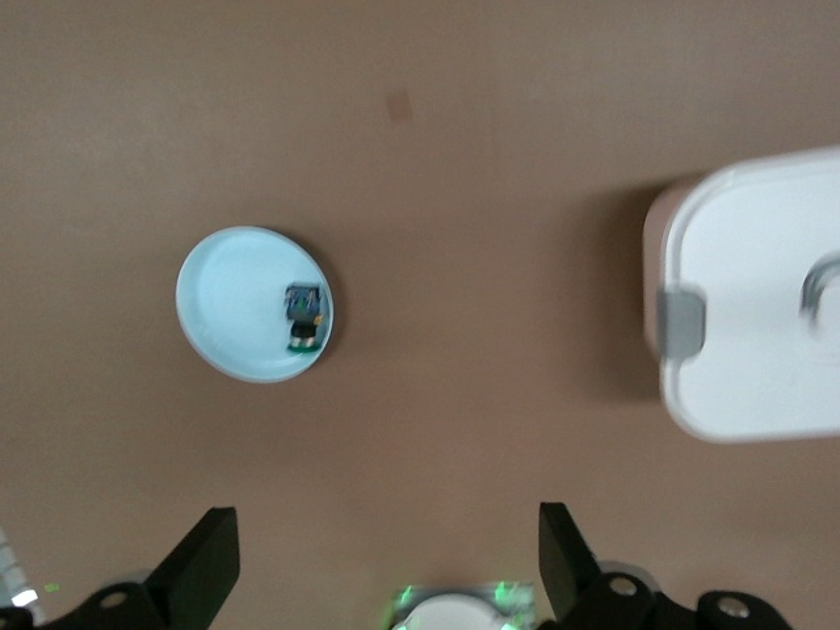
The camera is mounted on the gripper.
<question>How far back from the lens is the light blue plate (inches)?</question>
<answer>23.4 in</answer>
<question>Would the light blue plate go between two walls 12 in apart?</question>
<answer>yes</answer>
